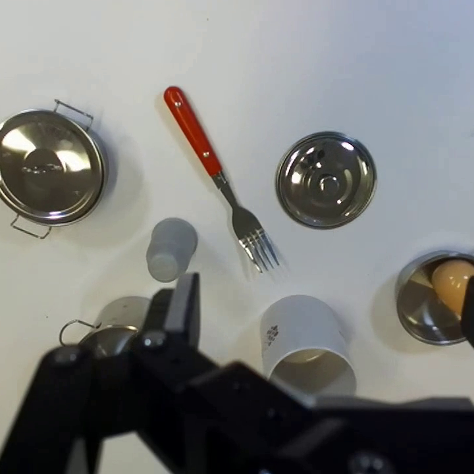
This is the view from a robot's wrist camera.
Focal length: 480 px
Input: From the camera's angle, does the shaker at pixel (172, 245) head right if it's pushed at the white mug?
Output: yes
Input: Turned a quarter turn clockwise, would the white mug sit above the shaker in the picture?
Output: no
